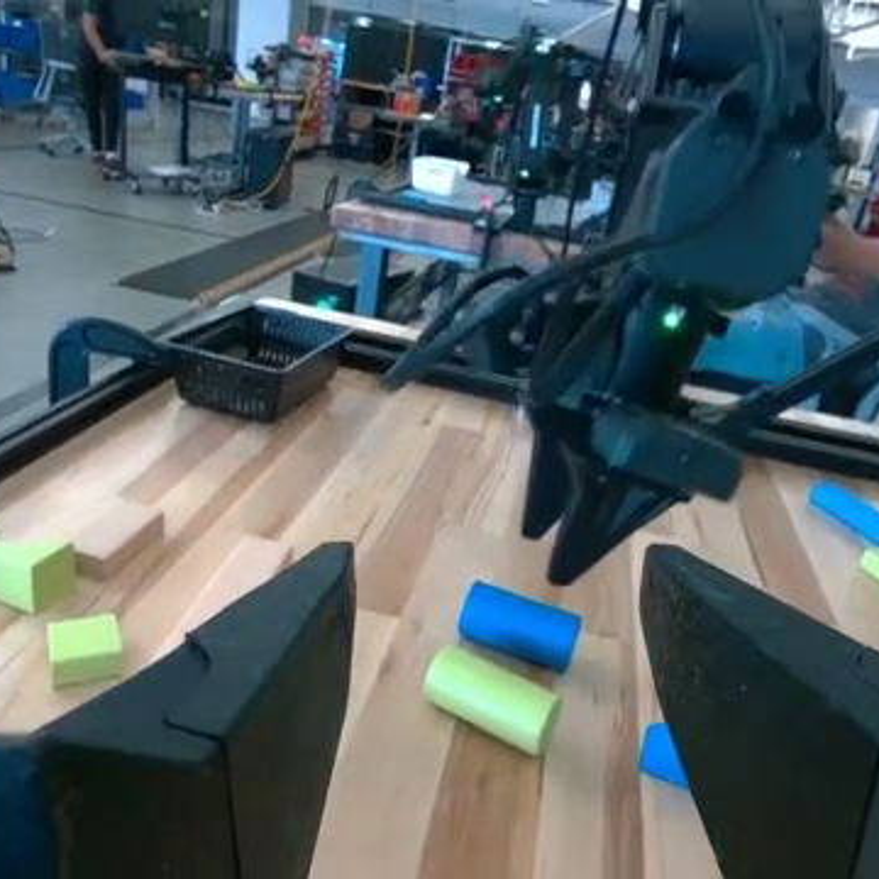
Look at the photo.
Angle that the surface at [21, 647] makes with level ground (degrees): 0
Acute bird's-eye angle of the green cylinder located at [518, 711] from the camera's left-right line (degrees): 32
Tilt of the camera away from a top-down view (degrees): 67
